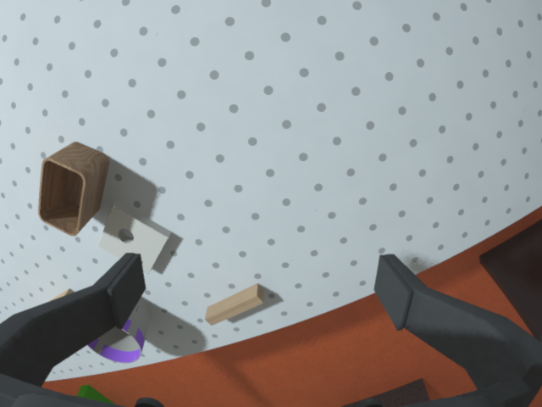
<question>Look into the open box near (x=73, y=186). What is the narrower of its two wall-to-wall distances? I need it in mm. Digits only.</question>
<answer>41</answer>
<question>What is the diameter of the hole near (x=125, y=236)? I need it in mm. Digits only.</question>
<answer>17</answer>
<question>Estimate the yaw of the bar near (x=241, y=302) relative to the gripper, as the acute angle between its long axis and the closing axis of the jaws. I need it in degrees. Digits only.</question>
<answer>34</answer>
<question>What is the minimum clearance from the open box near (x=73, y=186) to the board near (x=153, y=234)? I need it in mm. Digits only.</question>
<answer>14</answer>
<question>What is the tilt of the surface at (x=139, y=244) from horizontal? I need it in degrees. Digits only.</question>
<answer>0</answer>
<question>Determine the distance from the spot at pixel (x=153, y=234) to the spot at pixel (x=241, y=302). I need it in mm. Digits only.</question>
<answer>109</answer>
